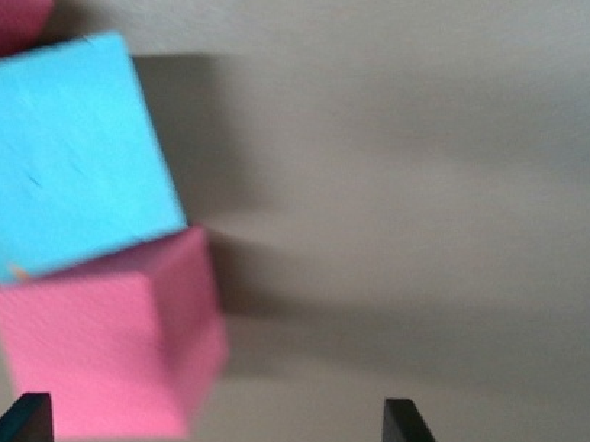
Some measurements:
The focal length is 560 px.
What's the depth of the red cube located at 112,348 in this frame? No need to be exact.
0.18 m.

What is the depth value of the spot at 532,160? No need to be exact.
0.21 m.

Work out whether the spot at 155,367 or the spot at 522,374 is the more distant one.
The spot at 522,374.

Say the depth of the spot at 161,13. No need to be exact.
0.21 m.

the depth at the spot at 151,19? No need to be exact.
0.21 m.

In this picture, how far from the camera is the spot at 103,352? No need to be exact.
0.18 m.

